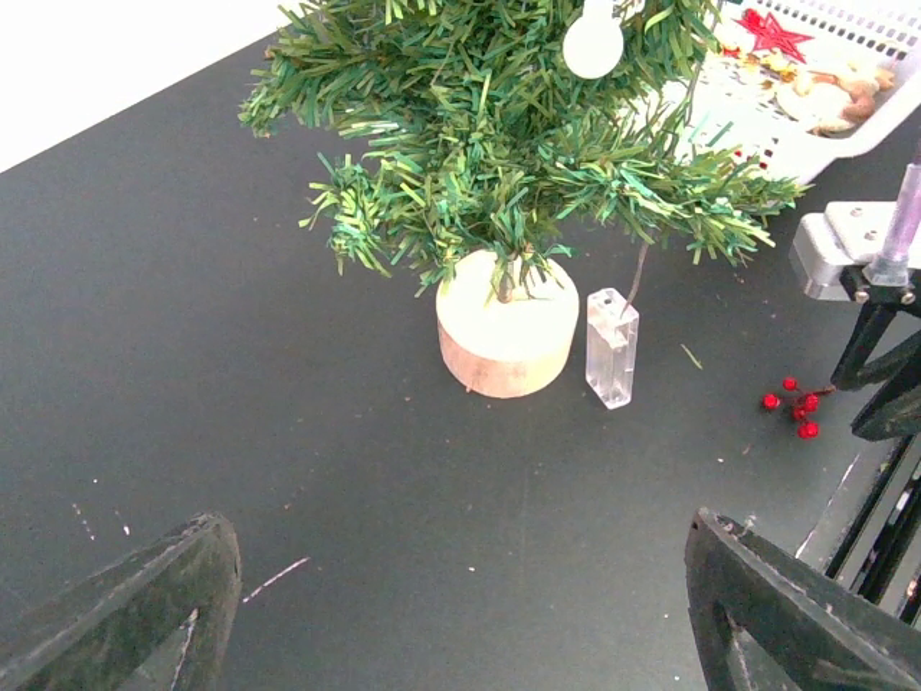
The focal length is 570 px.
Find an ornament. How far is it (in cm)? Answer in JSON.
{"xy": [769, 32], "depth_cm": 58.9}
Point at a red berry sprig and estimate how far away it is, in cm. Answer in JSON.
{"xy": [803, 402], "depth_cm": 37.4}
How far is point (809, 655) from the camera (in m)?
0.062
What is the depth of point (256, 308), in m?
0.434
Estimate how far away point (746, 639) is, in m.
0.081
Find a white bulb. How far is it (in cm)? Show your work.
Position in the image: (593, 42)
Edge pixels: (564, 40), (622, 40)
Size in the image = 622 - 564 = 58 px
Real size ≈ 1.5 cm
Distance from the camera = focal length * real size / size in the image = 570 * 1.5 / 58 = 14.7 cm
